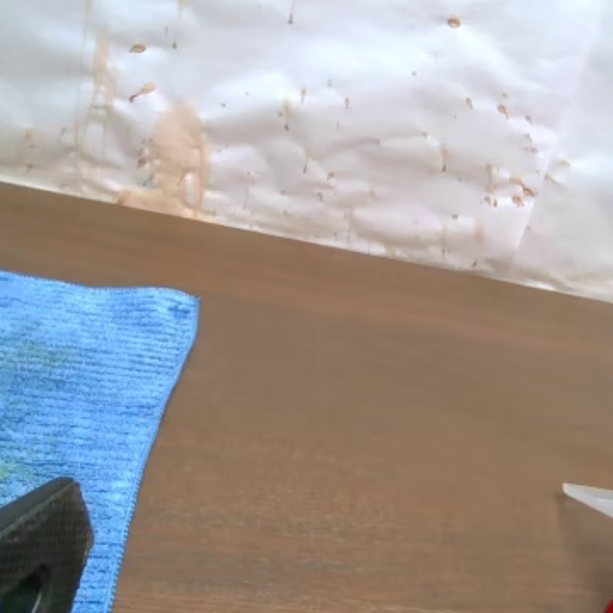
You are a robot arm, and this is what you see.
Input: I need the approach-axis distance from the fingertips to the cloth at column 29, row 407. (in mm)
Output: 173 mm
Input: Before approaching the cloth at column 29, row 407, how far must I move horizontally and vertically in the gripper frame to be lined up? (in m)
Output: 0.190 m to the left, 0.116 m down
